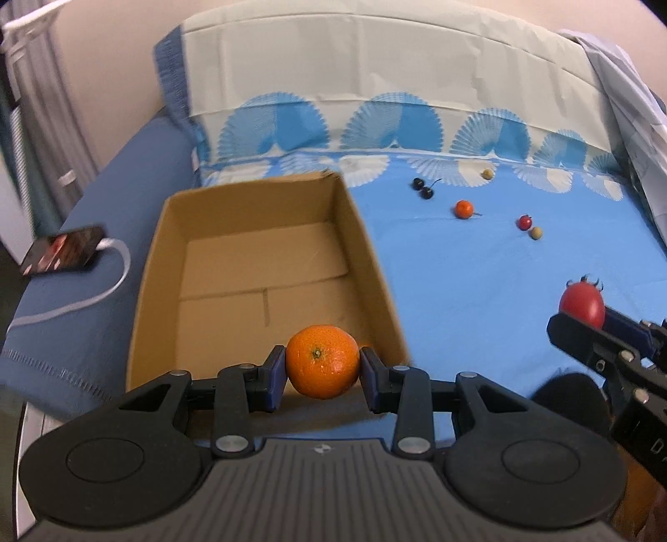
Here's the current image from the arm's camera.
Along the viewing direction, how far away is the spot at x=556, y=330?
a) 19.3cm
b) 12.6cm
b
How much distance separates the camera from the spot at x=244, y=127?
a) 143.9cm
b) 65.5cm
b
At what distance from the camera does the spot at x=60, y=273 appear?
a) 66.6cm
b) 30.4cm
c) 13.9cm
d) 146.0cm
b
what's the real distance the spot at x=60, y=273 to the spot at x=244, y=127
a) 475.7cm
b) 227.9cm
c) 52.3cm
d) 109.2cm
c
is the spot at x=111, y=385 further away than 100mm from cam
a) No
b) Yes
b
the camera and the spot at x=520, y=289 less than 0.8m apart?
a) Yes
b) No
a
